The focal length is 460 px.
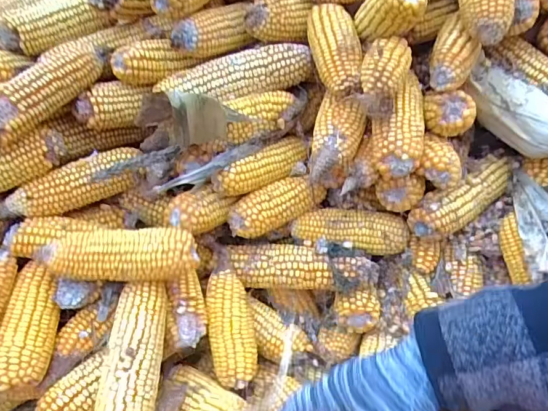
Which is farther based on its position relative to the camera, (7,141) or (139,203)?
(139,203)

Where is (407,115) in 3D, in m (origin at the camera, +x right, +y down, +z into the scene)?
(0.142, -0.095, 0.485)

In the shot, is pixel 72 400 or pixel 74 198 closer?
pixel 72 400

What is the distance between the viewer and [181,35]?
502 mm

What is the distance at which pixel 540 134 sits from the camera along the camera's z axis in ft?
1.65

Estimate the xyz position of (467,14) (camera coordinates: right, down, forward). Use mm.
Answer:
(198, -197, 471)

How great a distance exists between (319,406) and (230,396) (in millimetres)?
206

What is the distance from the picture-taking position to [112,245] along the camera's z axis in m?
0.46

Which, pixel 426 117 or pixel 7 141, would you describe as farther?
pixel 426 117

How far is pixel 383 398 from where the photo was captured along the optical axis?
292 millimetres

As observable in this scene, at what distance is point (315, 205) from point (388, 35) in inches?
8.14

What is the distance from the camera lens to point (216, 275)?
52.9 centimetres

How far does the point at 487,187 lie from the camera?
21.58 inches

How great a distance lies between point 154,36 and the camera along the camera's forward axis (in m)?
0.53

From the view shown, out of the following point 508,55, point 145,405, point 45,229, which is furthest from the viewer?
point 508,55

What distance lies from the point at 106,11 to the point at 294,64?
0.707 ft

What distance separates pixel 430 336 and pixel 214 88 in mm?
354

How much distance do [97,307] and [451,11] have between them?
1.743ft

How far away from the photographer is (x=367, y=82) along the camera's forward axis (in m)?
0.47

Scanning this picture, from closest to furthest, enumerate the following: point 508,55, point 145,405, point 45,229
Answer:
point 145,405 < point 45,229 < point 508,55

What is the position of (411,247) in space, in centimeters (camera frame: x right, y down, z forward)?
(16.4, 5.0, 54.5)

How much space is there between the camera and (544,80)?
53.3 centimetres

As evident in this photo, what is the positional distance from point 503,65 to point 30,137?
539 millimetres
